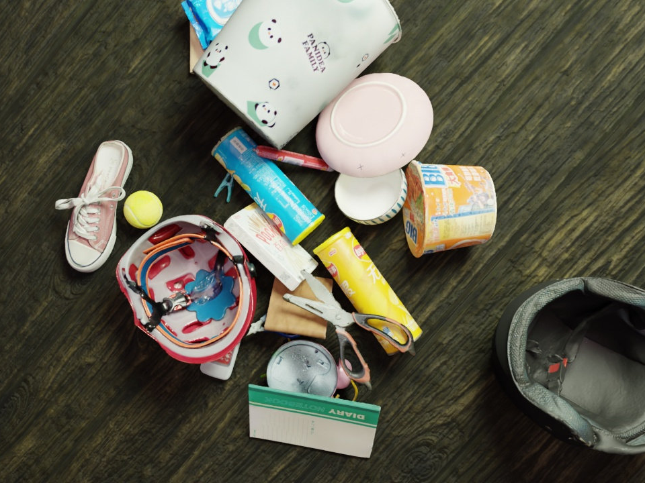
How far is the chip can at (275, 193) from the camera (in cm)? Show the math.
Edge pixels: (222, 137), (311, 232)
Physical size across the line of sight ≈ 21.9 cm
Apparent size = √((311 − 222)² + (232 − 137)²) = 130 px
Focal length ≈ 620 px
Depth = focal length × physical size / apparent size = 620 × 21.9 / 130 = 104.4 cm
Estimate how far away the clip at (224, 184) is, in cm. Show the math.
Edge pixels: (227, 173), (216, 197)
Physical size across the line of sight ≈ 4.6 cm
Apparent size = √((227 − 216)² + (197 − 173)²) = 26 px
Depth = focal length × physical size / apparent size = 620 × 4.6 / 26 = 109.7 cm
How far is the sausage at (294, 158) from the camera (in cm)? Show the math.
Edge pixels: (254, 149), (329, 166)
Physical size across the line of sight ≈ 12.8 cm
Apparent size = √((329 − 254)² + (166 − 149)²) = 77 px
Depth = focal length × physical size / apparent size = 620 × 12.8 / 77 = 103.1 cm
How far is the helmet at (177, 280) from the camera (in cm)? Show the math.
Edge pixels: (136, 240), (239, 343)
Physical size across the line of sight ≈ 23.8 cm
Apparent size = √((239 − 136)² + (343 − 240)²) = 146 px
Depth = focal length × physical size / apparent size = 620 × 23.8 / 146 = 101.1 cm
